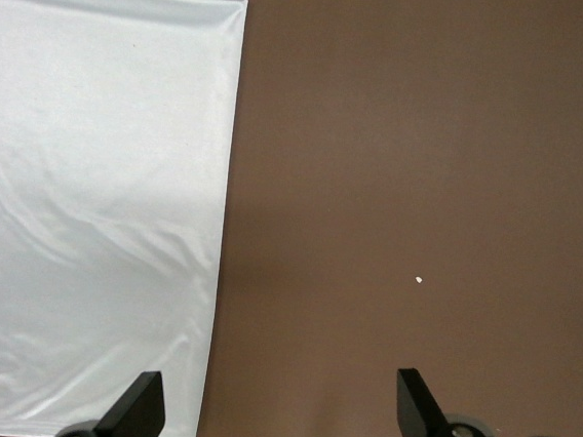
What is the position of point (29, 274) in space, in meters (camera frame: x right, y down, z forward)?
(-0.398, 0.085, 0.613)

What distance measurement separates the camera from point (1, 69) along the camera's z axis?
574 mm

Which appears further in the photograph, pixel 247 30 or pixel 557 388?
pixel 557 388

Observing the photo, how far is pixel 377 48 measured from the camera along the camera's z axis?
1.804 ft

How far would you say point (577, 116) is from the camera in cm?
54.9

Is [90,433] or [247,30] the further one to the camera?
[247,30]

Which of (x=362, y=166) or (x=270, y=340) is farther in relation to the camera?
(x=270, y=340)

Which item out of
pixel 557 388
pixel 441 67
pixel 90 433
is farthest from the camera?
pixel 557 388

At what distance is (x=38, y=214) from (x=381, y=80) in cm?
53.6

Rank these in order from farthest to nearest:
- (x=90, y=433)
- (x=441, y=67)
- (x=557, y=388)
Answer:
(x=557, y=388), (x=441, y=67), (x=90, y=433)

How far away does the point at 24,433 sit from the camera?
648 millimetres

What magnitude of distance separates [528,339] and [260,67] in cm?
57.5

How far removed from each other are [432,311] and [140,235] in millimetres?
456

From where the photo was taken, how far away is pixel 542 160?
1.834 ft

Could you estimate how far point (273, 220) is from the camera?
1.927 feet

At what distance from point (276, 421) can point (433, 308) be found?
1.014ft

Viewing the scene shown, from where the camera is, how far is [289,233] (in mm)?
589

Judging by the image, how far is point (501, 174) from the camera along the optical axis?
565 millimetres

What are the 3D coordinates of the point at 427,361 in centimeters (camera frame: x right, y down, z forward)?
(21.3, 22.5, 60.6)

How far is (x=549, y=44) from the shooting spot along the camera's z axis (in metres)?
0.538

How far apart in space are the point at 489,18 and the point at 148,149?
51.0 cm

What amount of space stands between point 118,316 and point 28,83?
359mm

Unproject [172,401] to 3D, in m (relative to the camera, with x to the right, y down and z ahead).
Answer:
(-0.189, 0.292, 0.629)
